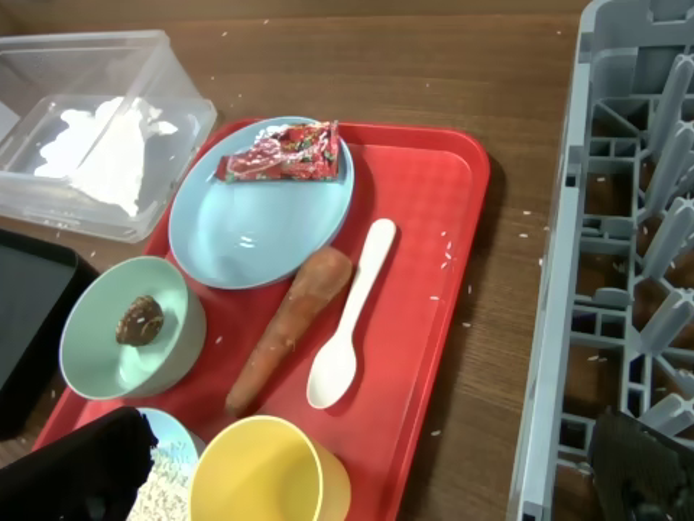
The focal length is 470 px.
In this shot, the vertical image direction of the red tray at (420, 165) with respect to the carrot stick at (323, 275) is up.
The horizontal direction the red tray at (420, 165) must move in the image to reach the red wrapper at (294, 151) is left.
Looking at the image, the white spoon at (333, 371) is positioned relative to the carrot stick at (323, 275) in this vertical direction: down.
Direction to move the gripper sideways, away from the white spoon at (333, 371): right.
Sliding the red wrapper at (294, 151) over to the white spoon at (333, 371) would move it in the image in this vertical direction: down.
